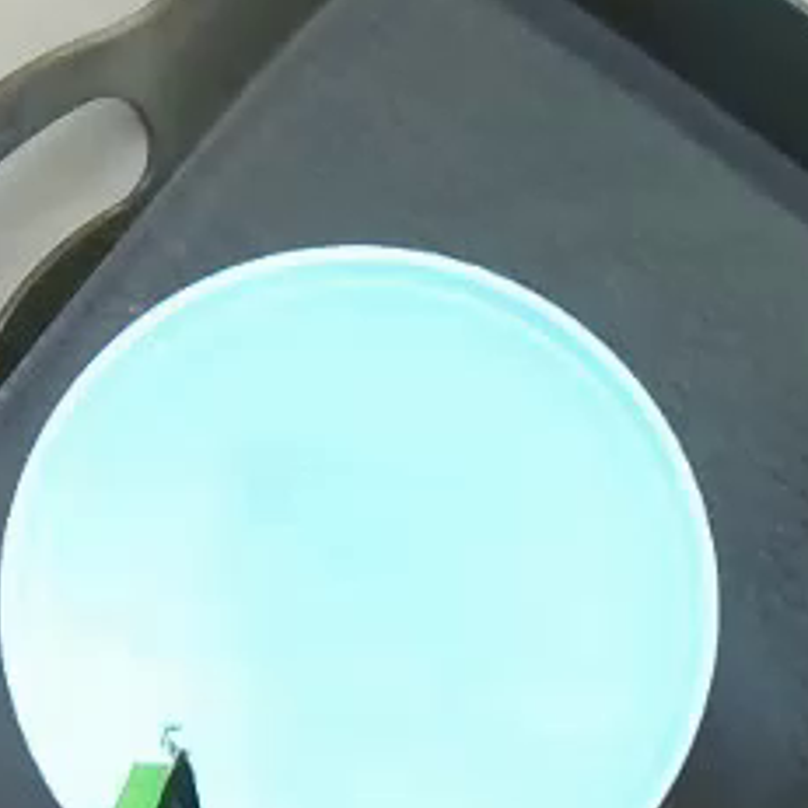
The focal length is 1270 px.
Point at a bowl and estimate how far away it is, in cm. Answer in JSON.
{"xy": [358, 603], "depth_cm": 19.3}
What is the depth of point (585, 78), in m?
0.269
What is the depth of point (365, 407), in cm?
19.7
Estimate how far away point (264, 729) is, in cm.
18.8
